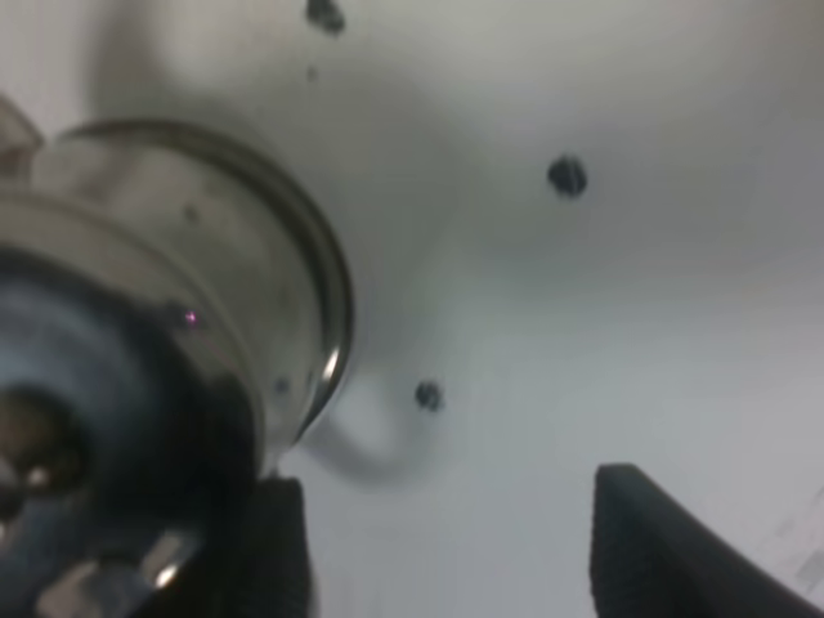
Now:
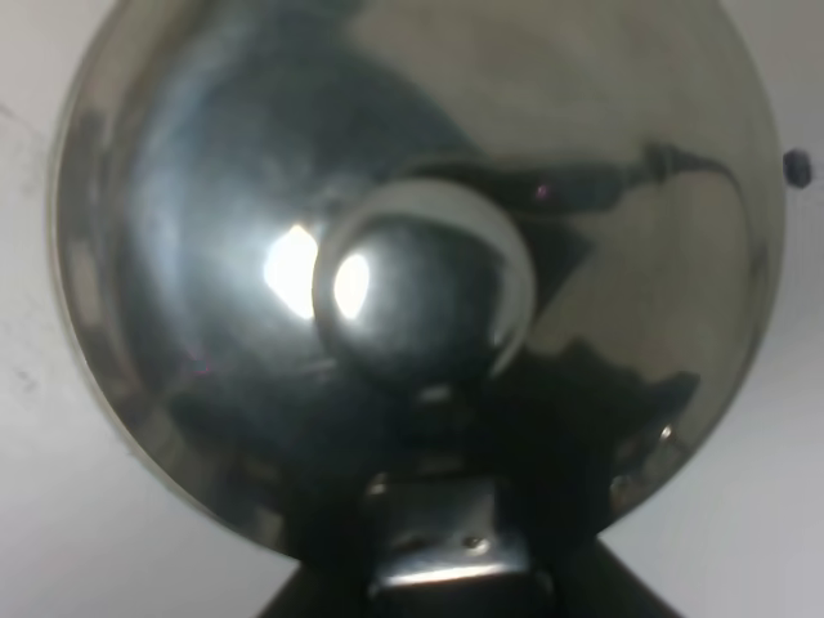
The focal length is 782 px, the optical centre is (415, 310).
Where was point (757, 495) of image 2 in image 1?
[557, 494]
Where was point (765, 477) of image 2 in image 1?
[563, 476]
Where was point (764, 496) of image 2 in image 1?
[564, 495]
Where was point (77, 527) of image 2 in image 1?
out of view
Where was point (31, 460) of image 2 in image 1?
out of view
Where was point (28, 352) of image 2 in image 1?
out of view
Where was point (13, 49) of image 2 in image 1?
out of view
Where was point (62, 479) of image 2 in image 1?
out of view
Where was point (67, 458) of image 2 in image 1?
out of view
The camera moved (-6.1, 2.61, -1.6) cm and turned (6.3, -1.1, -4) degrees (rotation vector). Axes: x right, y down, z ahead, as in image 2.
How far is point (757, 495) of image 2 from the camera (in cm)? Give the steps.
In image 1: (557, 494)
Lens distortion: small
Corrected for the turn = (557, 494) rotated by (-6.3, 1.1, 4) degrees = (561, 599)
Disparity in x = 561 − 757 = -196 px
Pixels from centre = 561 − 415 = 146 px
Depth = (focal length × move right − pixels from centre × move ahead) / disparity = (782 × (-6.1) − 146 × (-1.6)) / (-196) = (-4770.2 − (-233.6)) / (-196) = -4536.6 / (-196) = 23.1 cm
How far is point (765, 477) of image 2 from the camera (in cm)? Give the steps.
In image 1: (563, 476)
Lens distortion: small
Corrected for the turn = (563, 476) rotated by (-6.3, 1.1, 4) degrees = (568, 580)
Disparity in x = 568 − 765 = -197 px
Pixels from centre = 568 − 415 = 153 px
Depth = (focal length × move right − pixels from centre × move ahead) / disparity = (782 × (-6.1) − 153 × (-1.6)) / (-197) = (-4770.2 − (-244.8)) / (-197) = -4525.4 / (-197) = 23.0 cm
